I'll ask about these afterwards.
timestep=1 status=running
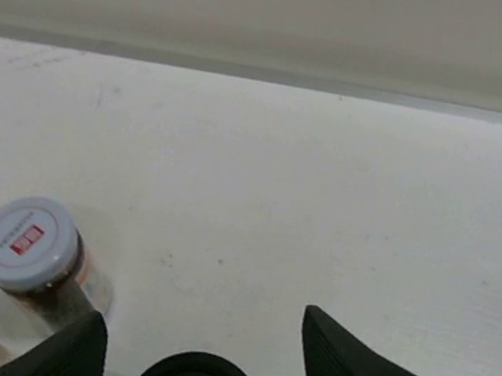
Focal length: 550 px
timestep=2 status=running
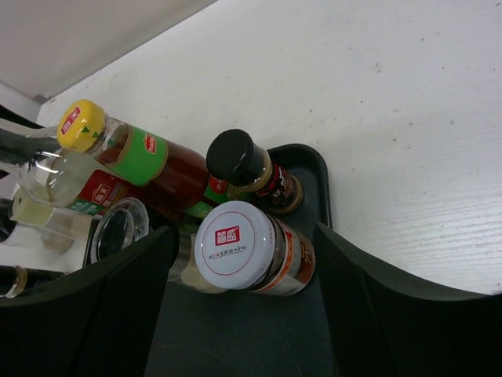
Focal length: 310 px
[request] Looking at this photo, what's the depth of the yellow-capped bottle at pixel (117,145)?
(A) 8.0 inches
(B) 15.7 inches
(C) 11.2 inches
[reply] A
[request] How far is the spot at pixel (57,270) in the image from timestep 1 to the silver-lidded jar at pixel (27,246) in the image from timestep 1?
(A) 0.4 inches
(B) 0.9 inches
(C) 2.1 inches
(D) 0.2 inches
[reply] B
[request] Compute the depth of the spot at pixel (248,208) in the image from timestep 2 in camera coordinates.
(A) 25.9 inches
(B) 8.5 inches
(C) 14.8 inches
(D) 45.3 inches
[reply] B
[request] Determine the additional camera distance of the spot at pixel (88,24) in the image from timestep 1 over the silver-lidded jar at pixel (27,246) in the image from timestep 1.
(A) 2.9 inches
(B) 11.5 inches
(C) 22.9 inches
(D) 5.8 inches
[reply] B
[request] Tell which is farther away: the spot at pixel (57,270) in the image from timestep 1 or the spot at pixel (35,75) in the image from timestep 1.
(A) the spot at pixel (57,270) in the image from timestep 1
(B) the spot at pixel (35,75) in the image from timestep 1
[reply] B
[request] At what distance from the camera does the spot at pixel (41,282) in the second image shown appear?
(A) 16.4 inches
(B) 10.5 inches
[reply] A
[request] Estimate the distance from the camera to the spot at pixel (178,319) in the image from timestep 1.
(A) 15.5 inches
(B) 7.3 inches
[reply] A
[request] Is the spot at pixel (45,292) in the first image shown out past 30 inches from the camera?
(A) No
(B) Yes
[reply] A
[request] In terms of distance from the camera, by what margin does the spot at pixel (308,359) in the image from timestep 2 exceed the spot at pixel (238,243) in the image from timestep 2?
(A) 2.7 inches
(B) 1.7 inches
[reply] B
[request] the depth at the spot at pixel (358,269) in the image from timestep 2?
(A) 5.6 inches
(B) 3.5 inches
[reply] B
